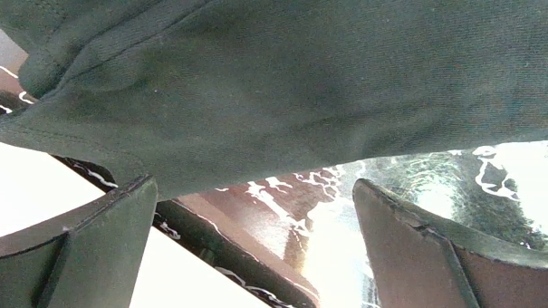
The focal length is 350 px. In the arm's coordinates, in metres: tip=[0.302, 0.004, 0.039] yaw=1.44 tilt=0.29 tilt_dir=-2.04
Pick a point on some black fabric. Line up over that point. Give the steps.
Black fabric: pixel (315, 43)
Where the gripper would land: (268, 149)
Offset right in the picture ≈ 0.016 m
Offset up in the picture ≈ 0.058 m
Picture right, in the arm's axes = (cos(yaw), sin(yaw)) = (cos(1.44), sin(1.44)) = (0.130, 0.991)
Picture up, in the arm's axes = (-sin(yaw), cos(yaw)) = (-0.991, 0.130)
Move = offset right × picture right + offset up × picture up = 0.016 × (0.130, 0.991) + 0.058 × (-0.991, 0.130) = (-0.055, 0.023) m
Target = tip + move = (0.302, 0.004) + (-0.055, 0.023) = (0.247, 0.027) m
Distance to move = √((-0.055)² + 0.023²) = 0.060 m
Lined up to begin with (within 0.02 m)? 0.060 ≥ 0.02, so no
